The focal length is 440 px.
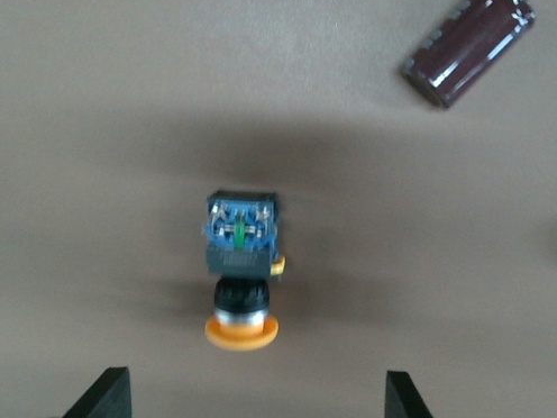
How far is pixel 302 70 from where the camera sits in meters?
0.218

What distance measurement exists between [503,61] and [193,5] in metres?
0.153

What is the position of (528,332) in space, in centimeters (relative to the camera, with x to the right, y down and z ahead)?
(14.4, 7.1, 24.3)

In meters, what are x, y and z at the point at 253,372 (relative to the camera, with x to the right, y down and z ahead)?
(-0.015, 0.100, 0.263)

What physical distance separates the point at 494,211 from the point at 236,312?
0.146 metres

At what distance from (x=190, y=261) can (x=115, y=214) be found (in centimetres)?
4.9

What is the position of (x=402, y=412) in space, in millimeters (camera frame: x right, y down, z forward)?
(35, 58, 120)

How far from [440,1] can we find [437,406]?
8.94 inches

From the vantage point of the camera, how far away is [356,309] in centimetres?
24.8

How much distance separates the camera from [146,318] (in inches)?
10.19

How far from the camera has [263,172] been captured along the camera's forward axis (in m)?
0.232

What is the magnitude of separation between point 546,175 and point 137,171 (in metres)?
0.216

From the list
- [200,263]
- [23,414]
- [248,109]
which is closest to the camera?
[248,109]

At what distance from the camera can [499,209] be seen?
227 millimetres

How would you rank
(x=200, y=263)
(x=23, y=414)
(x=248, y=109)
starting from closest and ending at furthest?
(x=248, y=109) < (x=200, y=263) < (x=23, y=414)

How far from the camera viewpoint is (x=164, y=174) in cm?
23.6

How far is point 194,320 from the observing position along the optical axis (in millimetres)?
257

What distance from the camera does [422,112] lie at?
0.218 m

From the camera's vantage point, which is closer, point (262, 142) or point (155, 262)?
point (262, 142)

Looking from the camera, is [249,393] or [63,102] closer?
[63,102]

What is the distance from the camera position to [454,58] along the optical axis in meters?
0.187

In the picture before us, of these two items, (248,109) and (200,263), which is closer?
(248,109)

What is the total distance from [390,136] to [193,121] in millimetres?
102
